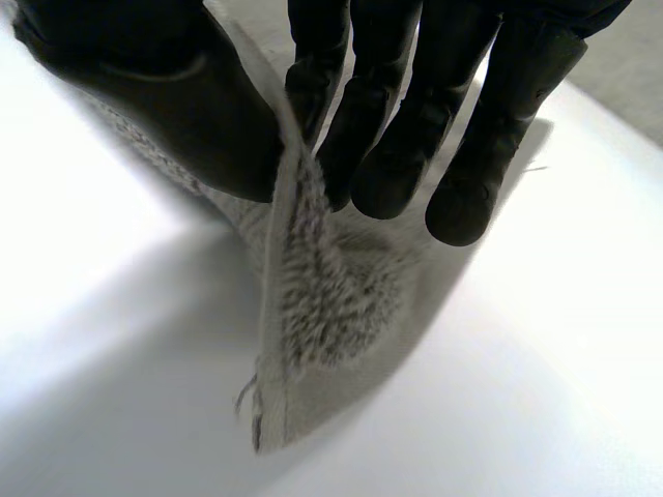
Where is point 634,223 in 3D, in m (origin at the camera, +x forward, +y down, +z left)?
(0.362, -0.020, -0.275)

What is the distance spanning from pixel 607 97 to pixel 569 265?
418 millimetres

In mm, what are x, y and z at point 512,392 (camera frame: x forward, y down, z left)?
(214, 78, -97)

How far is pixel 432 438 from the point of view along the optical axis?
0.188 metres

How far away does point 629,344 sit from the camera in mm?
264

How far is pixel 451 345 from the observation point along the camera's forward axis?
0.217 metres

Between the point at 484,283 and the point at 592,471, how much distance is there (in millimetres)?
109

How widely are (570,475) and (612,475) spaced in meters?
0.029

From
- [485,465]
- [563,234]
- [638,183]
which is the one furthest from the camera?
[638,183]

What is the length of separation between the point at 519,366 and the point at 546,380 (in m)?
0.017

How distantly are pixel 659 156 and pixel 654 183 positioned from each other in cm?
8.0

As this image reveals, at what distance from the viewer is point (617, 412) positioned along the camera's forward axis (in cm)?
23.0

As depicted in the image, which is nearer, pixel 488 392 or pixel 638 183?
pixel 488 392

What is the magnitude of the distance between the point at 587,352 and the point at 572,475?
78mm

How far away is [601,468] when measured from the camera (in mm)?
207

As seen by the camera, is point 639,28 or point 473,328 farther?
point 639,28

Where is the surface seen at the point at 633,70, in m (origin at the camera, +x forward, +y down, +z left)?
(0.539, -0.233, -0.408)

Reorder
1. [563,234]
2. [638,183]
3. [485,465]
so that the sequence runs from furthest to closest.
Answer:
[638,183] → [563,234] → [485,465]

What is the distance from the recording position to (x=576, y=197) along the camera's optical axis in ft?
1.141

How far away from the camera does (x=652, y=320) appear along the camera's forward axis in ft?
0.940

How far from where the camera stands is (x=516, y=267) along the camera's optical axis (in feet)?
0.881

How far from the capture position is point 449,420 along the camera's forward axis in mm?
195
